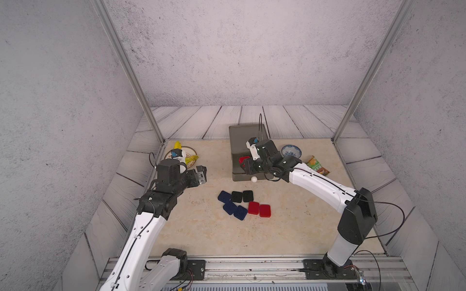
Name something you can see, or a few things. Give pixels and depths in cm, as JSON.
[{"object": "aluminium mounting rail", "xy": [373, 270], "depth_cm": 75.8}]
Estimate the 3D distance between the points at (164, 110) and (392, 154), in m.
1.19
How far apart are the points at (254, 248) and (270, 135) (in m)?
0.72
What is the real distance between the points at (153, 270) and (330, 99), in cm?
113.8
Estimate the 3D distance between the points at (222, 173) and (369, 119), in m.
0.84
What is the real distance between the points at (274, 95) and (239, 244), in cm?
78.7
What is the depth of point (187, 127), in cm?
120.4
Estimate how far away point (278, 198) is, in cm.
96.7
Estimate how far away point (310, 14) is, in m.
0.75
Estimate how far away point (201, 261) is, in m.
0.76
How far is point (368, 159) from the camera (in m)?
0.97
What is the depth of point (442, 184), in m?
0.61
